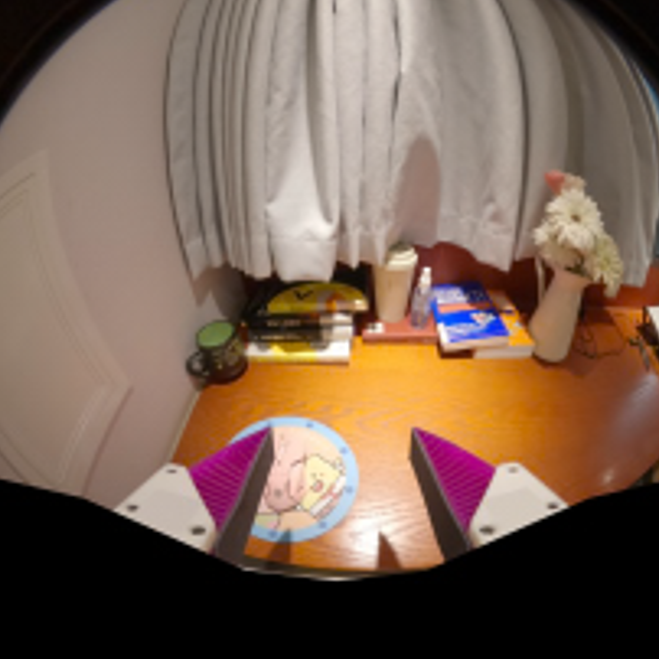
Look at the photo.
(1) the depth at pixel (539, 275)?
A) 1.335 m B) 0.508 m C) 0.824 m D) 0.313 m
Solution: B
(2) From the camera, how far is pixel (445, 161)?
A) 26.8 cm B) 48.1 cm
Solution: B
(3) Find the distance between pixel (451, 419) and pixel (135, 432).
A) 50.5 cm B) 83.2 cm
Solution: A
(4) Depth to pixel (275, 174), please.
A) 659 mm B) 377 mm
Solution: B
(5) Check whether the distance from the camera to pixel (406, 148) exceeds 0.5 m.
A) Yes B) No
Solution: B
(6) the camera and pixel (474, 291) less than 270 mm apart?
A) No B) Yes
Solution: A
